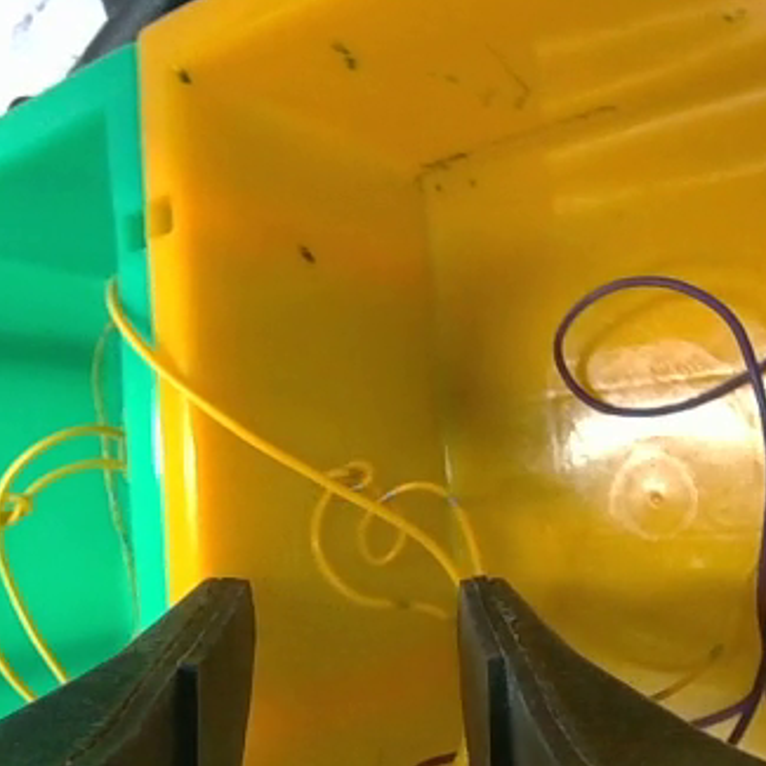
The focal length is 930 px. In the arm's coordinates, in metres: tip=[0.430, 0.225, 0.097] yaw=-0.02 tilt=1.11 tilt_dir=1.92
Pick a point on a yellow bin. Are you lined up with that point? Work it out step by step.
Yellow bin: at (458, 119)
Where the gripper would land if lowered straight down: (539, 596)
Error right in the picture ≈ 0.000 m
Error up in the picture ≈ 0.097 m
Picture right, in the arm's axes = (cos(yaw), sin(yaw)) = (cos(-0.02), sin(-0.02)) = (1.000, -0.020)
Picture up, in the arm's axes = (-sin(yaw), cos(yaw)) = (0.020, 1.000)
Move = error right * picture right + error up * picture up = 0.000 * (1.000, -0.020) + 0.097 * (0.020, 1.000) = (0.002, 0.097) m
Goal = tip + move = (0.430, 0.225) + (0.002, 0.097) = (0.432, 0.322) m
Distance to move = sqrt(0.002^2 + 0.097^2) = 0.097 m
Lined up (within 0.02 m)? 0.097 >= 0.02, so no
